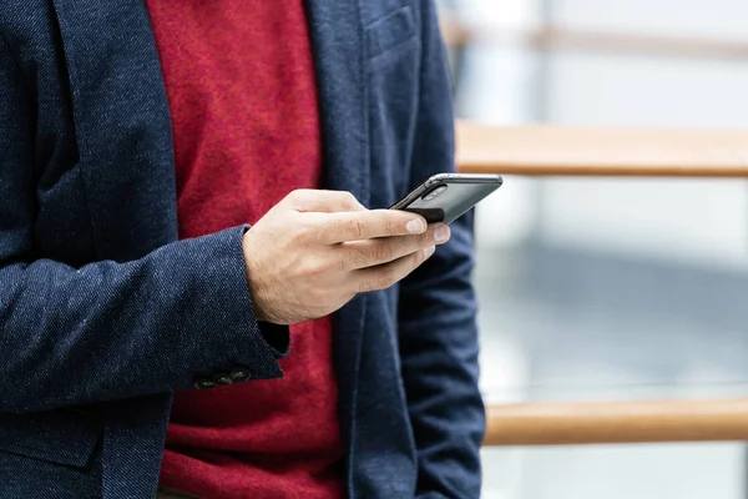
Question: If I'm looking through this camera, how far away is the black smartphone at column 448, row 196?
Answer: about 1.40 metres

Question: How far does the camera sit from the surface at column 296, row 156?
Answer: about 1.60 metres

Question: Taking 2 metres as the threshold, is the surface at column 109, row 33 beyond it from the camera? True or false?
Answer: false

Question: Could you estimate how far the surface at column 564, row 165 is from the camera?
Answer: about 1.99 metres

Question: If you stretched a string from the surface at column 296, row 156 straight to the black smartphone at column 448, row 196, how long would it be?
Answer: about 0.25 metres

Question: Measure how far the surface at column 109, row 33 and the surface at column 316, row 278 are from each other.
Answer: about 0.30 metres

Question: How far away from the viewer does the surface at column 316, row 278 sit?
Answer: about 1.43 metres

